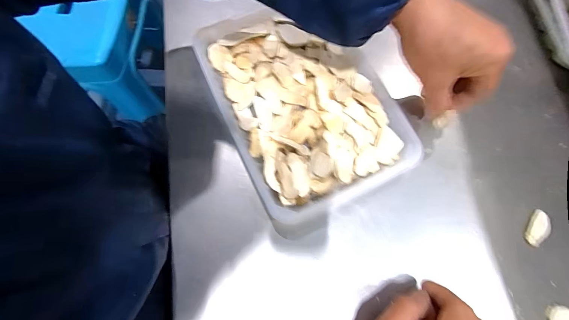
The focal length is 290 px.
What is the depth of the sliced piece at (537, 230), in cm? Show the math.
Opposite edges: (545, 212), (531, 246)
True span ≈ 3.6 cm
Apparent span = √((545 - 531)² + (246 - 212)²) = 37 px
Depth = focal length × true span / apparent span = 290 × 3.6 / 37 = 28.2 cm
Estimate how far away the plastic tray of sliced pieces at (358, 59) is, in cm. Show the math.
Opposite edges: (257, 10), (355, 198)
True span ≈ 23.0 cm
Apparent span = √((355 - 257)² + (198 - 10)²) = 212 px
Depth = focal length × true span / apparent span = 290 × 23.0 / 212 = 31.5 cm
